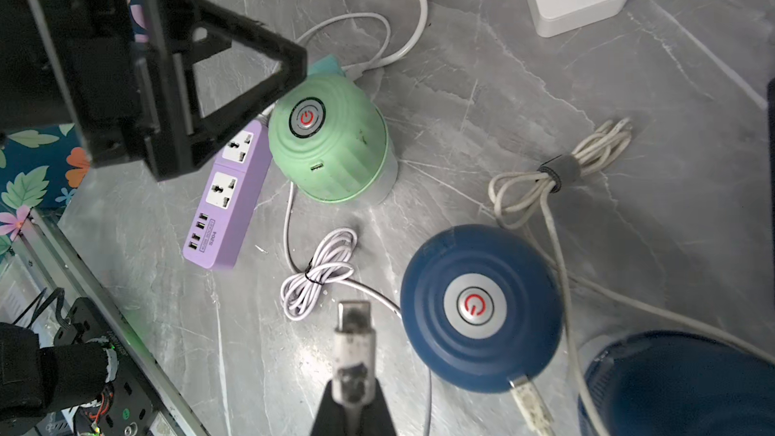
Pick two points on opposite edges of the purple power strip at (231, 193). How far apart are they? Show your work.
Physical size ≈ 5.9 cm
Opposite edges: (206, 184), (256, 202)
Size in pixels = √((256 − 206)² + (202 − 184)²) = 53 px
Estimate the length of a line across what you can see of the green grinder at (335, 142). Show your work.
Physical size ≈ 7.6 cm
Opposite edges: (292, 181), (376, 107)
Size in pixels = √((376 − 292)² + (181 − 107)²) = 112 px
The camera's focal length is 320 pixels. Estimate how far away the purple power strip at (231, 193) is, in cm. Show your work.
Depth = focal length × physical size ÷ size in pixels = 320 × 5.9 ÷ 53 = 35.6 cm
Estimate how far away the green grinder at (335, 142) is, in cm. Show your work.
Depth = focal length × physical size ÷ size in pixels = 320 × 7.6 ÷ 112 = 21.7 cm
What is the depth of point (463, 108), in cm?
30.4
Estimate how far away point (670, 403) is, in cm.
13.4
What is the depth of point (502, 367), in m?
0.15
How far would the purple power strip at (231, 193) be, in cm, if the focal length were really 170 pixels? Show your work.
Depth = focal length × physical size ÷ size in pixels = 170 × 5.9 ÷ 53 = 18.9 cm
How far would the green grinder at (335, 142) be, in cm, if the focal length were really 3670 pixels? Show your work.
Depth = focal length × physical size ÷ size in pixels = 3670 × 7.6 ÷ 112 = 249.0 cm
